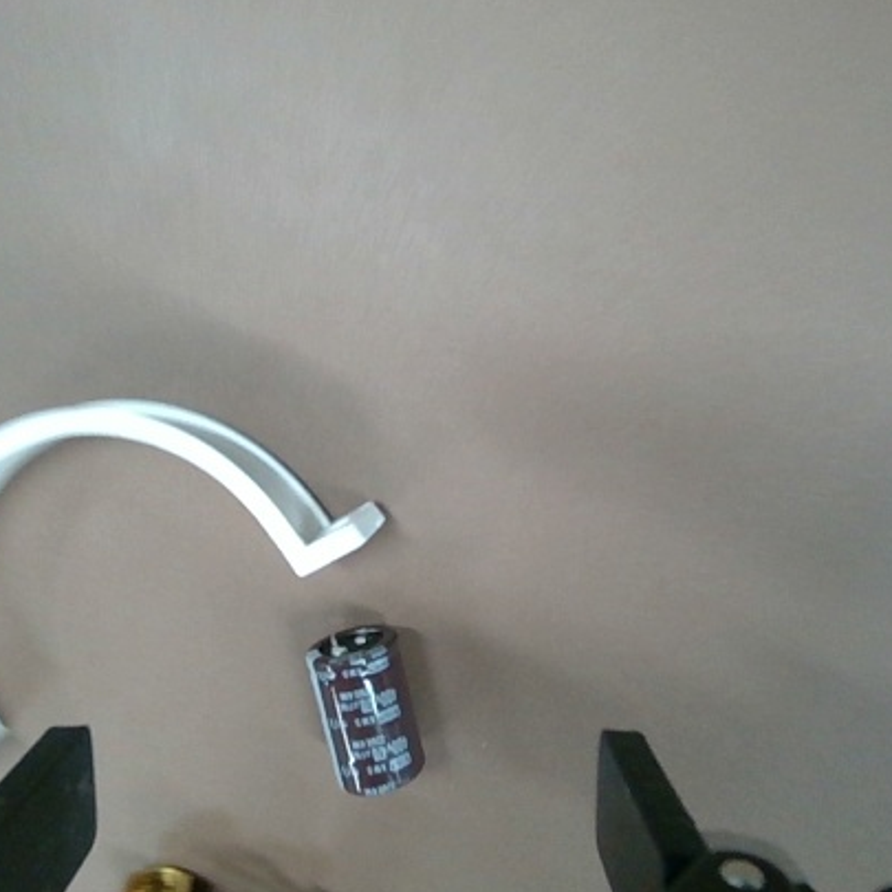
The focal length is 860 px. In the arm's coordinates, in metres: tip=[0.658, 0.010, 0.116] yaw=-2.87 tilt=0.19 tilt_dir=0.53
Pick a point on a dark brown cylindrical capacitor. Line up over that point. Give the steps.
Dark brown cylindrical capacitor: at (355, 666)
Spot straight below the gripper: (433, 594)
Offset right in the image ≈ -0.021 m
Offset up in the image ≈ -0.017 m
Image right, in the arm's axes = (cos(yaw), sin(yaw)) = (cos(-2.87), sin(-2.87)) = (-0.963, -0.268)
Image up, in the arm's axes = (-sin(yaw), cos(yaw)) = (0.268, -0.963)
Move = offset right · image right + offset up · image up = -0.021 · (-0.963, -0.268) + (-0.017) · (0.268, -0.963) = (0.016, 0.022) m
New position = tip + move = (0.658, 0.010) + (0.016, 0.022) = (0.674, 0.032) m
Distance to move = √(0.016² + 0.022²) = 0.027 m
Lined up to begin with (within 0.02 m)? 0.027 ≥ 0.02, so no
